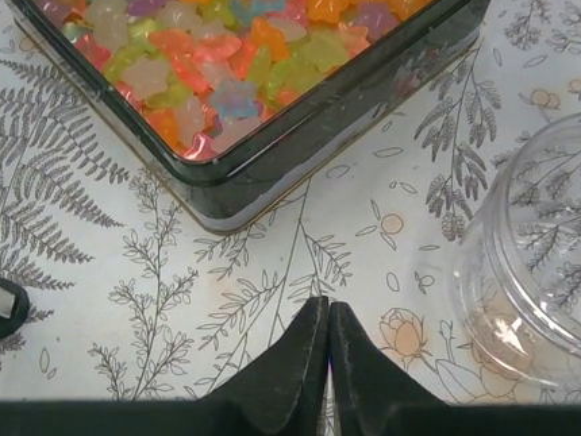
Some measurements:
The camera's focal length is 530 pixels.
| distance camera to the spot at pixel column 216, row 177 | 183 mm. |
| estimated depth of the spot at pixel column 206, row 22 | 259 mm. |
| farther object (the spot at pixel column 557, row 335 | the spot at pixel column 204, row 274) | The spot at pixel column 204, row 274. |
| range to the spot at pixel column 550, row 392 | 189 mm. |
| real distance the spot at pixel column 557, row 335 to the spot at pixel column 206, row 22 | 206 mm. |
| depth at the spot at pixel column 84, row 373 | 202 mm. |
